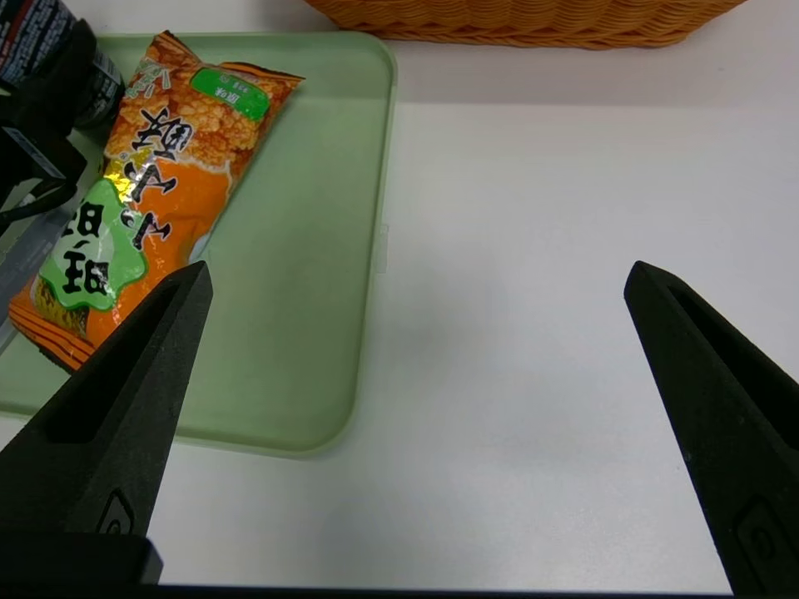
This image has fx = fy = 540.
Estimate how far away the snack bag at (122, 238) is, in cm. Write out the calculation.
Physical size: about 20.2 cm
Opposite edges: (52, 358), (225, 63)
Size in the image = sqrt((225 - 52)^2 + (358 - 63)^2) = 342 px
Depth = focal length * physical size / size in the image = 540 * 20.2 / 342 = 31.9 cm
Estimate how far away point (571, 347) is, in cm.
29.6
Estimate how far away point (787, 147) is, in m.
0.30
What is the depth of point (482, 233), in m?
0.32
